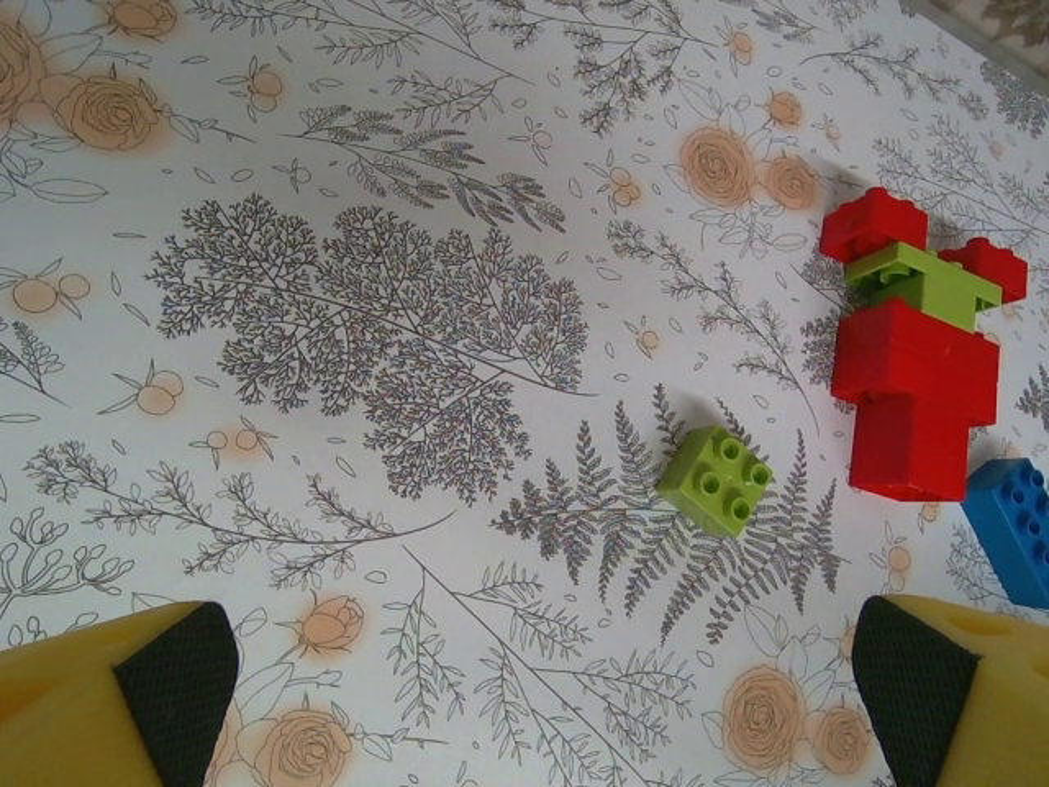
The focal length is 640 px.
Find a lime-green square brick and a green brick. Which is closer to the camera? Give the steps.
Lime-green square brick: at (715, 479), depth ≈ 24.2 cm
Green brick: at (930, 282), depth ≈ 28.0 cm
Compare the depths: 24.2 < 28.0
Closer to the camera: lime-green square brick
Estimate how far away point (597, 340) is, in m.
0.259
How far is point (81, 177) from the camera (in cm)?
20.8
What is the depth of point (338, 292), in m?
0.229
